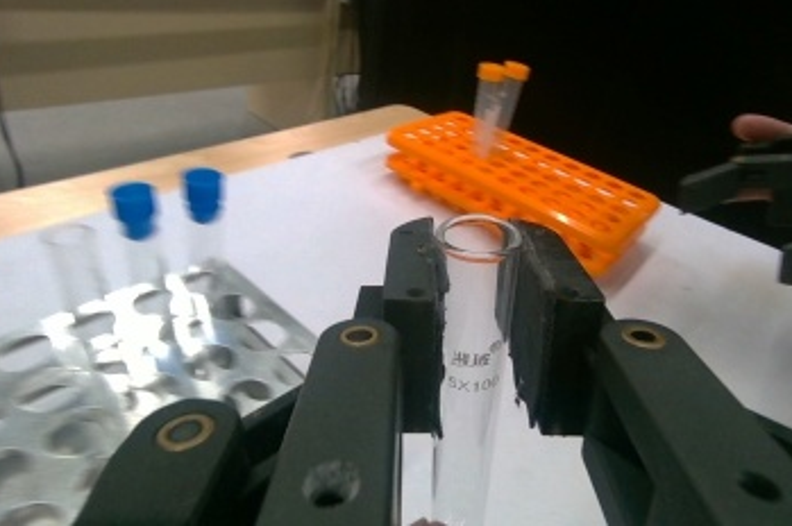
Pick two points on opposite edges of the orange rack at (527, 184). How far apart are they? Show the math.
Physical span ~ 24.6 cm
Edge pixels: (397, 127), (633, 240)
Apparent span = sqrt((633 - 397)**2 + (240 - 127)**2) = 262 px
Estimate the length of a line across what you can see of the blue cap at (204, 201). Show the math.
Physical span ~ 2.3 cm
Edge pixels: (204, 168), (204, 223)
Apparent span = 223 - 168 = 55 px
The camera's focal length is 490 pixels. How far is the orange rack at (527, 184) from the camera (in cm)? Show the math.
Depth = focal length * physical span / apparent span = 490 * 24.6 / 262 = 46.0 cm
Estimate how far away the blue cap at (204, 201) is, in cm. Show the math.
Depth = focal length * physical span / apparent span = 490 * 2.3 / 55 = 20.5 cm
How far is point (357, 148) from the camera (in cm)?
55.3
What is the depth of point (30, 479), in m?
0.146
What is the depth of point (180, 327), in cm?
20.4
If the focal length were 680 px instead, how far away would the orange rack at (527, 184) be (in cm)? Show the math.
Depth = focal length * physical span / apparent span = 680 * 24.6 / 262 = 63.8 cm
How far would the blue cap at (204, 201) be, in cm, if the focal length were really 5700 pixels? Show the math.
Depth = focal length * physical span / apparent span = 5700 * 2.3 / 55 = 238.4 cm
